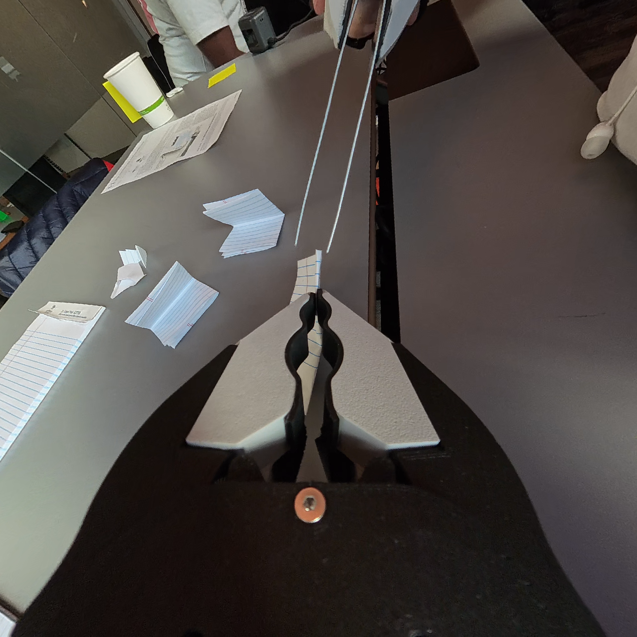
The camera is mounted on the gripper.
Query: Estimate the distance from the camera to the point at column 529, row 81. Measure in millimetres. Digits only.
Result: 244
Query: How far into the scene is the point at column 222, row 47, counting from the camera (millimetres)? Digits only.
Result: 816
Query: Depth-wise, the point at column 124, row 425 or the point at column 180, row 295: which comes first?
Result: point at column 124, row 425
